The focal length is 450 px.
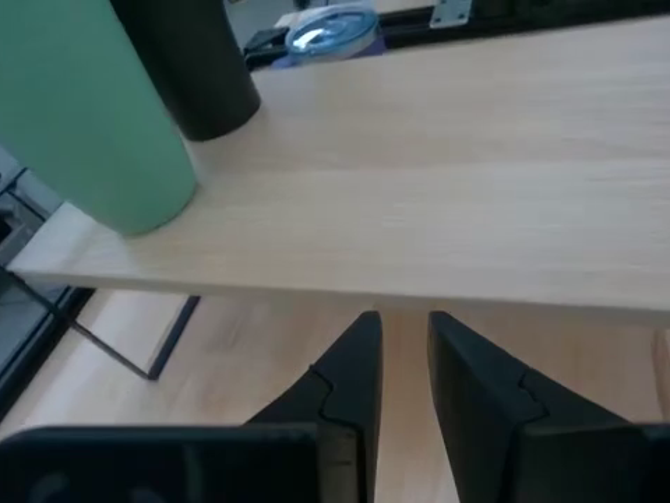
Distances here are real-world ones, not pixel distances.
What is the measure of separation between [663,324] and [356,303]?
111 mm

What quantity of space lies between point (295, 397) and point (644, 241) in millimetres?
152

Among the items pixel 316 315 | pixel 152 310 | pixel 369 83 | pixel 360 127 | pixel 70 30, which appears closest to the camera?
pixel 70 30

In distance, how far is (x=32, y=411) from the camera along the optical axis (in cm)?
39.3

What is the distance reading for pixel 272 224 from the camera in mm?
228

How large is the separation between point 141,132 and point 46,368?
306 millimetres

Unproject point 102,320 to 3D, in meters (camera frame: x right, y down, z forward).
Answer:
(-0.220, 0.066, 0.441)

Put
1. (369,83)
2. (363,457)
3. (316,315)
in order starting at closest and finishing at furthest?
(363,457), (369,83), (316,315)

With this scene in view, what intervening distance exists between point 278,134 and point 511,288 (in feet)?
0.577

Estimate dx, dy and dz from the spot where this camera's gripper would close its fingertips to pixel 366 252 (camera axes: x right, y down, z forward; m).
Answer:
(-0.003, -0.020, 0.088)

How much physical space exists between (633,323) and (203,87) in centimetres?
25.5

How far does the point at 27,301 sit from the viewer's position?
1.895m

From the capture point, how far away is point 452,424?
3.23 inches

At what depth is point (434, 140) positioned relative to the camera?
0.231m

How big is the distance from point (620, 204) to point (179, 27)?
237 millimetres

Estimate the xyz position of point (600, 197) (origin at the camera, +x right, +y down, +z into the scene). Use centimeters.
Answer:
(10.7, -2.2, 17.5)

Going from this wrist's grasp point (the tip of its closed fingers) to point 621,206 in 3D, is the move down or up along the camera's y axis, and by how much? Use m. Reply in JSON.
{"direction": "up", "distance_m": 0.038}

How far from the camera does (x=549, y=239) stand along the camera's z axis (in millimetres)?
171

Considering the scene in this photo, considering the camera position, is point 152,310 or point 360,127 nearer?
point 360,127

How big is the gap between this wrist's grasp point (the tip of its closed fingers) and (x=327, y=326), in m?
0.253

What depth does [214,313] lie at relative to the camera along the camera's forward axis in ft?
1.325

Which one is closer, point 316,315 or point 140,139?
point 140,139

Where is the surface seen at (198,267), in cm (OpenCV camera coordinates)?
(-6.6, 0.8, 22.4)

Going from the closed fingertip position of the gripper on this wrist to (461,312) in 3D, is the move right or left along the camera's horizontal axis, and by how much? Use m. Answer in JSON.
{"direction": "right", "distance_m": 0.031}

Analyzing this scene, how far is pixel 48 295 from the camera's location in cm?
46.3

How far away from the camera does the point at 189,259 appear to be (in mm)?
231
